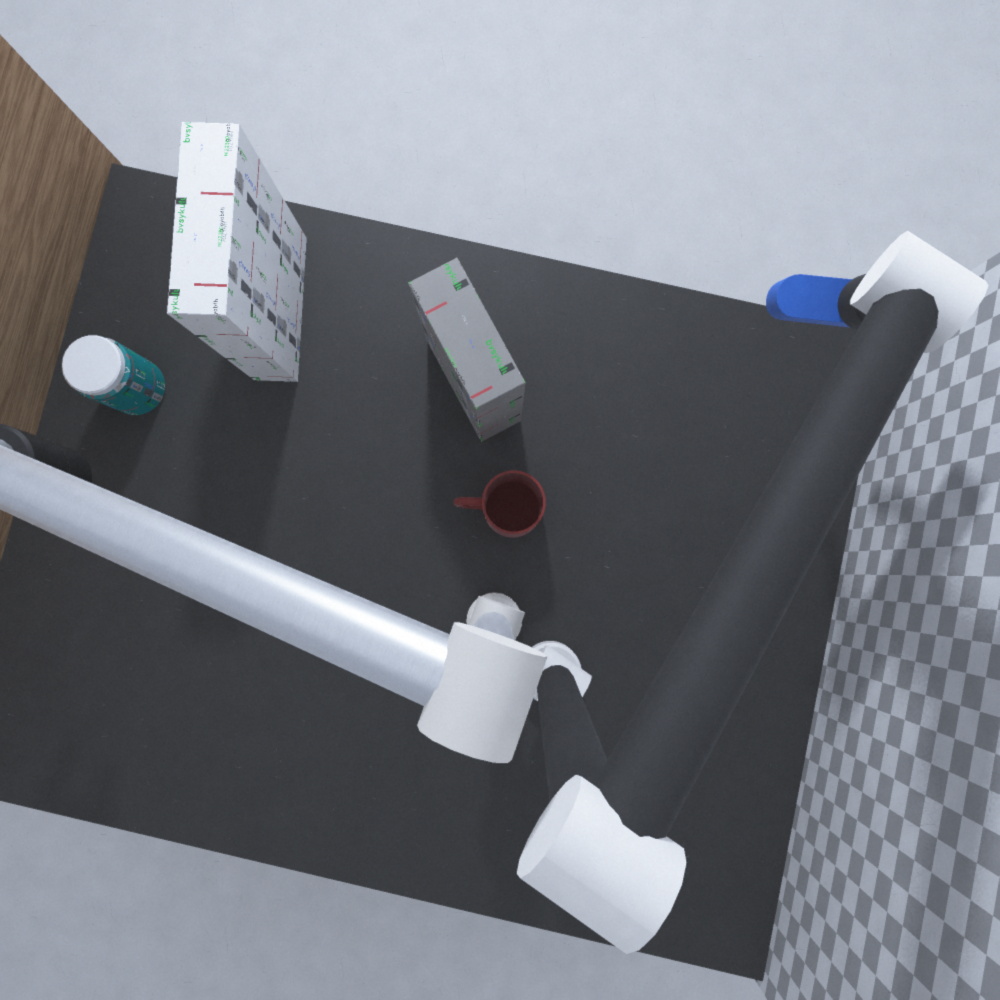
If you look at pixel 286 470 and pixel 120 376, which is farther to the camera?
pixel 286 470

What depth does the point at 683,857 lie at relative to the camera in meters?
0.399

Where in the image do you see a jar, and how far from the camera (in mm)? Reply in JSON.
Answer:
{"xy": [113, 375], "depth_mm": 947}

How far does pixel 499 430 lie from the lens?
105.2cm

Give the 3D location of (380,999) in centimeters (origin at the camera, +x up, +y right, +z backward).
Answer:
(-98.8, -23.6, -158.4)

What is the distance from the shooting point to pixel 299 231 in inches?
41.45

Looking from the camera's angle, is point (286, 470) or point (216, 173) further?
point (286, 470)

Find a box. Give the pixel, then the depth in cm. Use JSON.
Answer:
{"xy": [469, 349], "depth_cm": 85.0}

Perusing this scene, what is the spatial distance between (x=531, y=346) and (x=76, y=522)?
26.90 inches

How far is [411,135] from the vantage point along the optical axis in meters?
1.739

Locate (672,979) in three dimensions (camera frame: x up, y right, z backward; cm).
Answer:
(-95.0, 34.2, -158.6)

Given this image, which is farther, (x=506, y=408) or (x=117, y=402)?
(x=117, y=402)

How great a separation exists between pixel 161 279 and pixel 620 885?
99.9 centimetres

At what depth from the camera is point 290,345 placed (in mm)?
1030

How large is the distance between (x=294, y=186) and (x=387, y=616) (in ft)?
5.029

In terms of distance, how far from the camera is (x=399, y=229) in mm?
1091

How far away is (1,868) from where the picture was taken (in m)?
1.608

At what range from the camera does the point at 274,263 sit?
0.948m

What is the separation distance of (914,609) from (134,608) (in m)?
0.938
